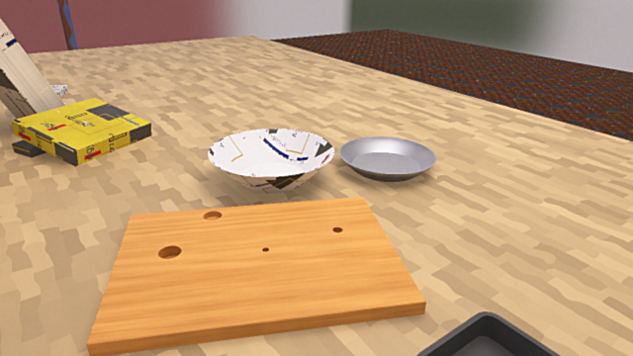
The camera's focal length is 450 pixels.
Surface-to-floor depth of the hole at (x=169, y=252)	1 cm
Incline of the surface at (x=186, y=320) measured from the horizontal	0 degrees
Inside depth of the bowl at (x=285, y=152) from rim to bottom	3 cm
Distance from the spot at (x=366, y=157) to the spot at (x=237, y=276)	25 cm
